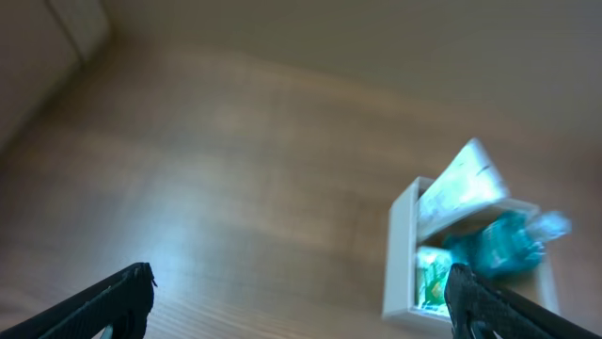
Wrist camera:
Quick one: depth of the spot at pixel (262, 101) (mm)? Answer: Close to 630 mm.
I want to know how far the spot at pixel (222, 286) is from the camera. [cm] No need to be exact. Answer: The depth is 45 cm.
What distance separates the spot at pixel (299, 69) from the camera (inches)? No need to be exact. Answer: Roughly 27 in.
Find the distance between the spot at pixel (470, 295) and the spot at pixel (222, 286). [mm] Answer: Best guess: 423 mm.
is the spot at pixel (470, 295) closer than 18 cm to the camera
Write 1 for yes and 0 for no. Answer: 1
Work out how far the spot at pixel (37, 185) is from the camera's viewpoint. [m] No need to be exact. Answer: 0.50 m from the camera.
